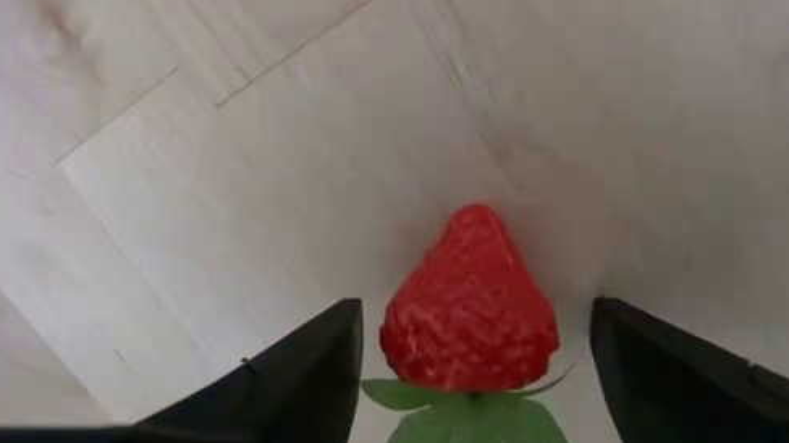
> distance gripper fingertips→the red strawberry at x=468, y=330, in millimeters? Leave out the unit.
17
